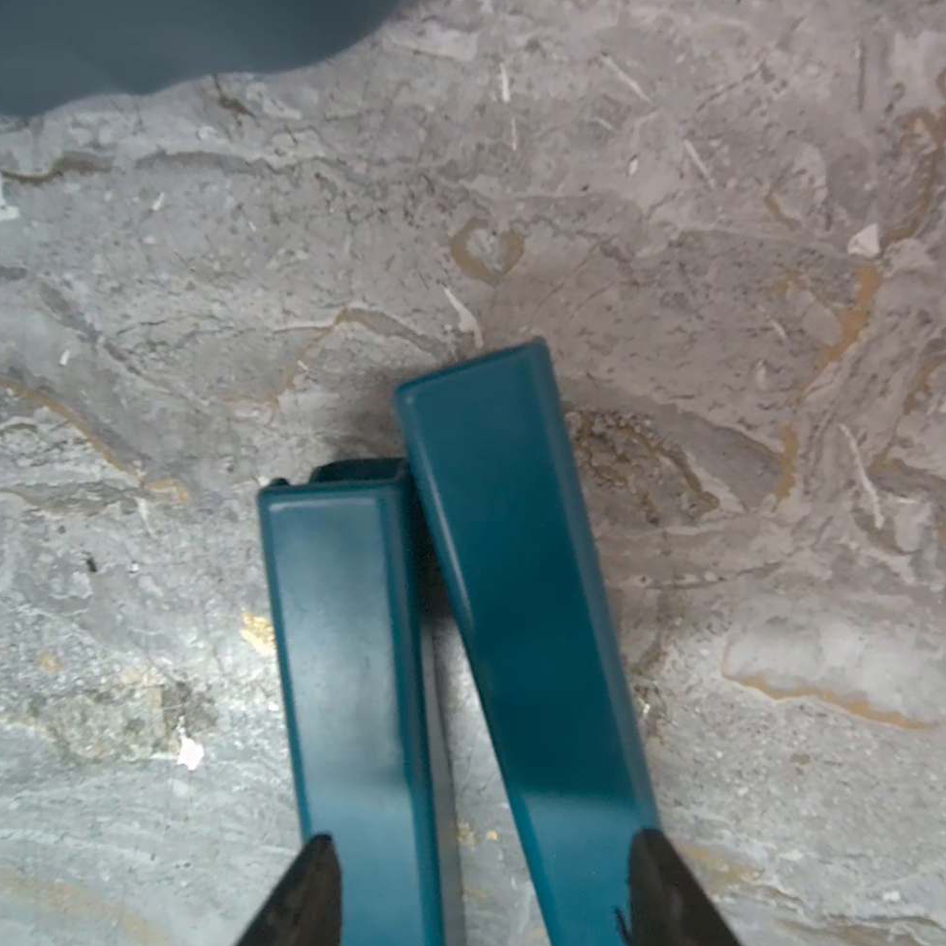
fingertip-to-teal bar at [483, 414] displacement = 0.2 cm to the left; 5.2 cm up; 4.0 cm forward.
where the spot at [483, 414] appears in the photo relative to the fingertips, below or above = Above.
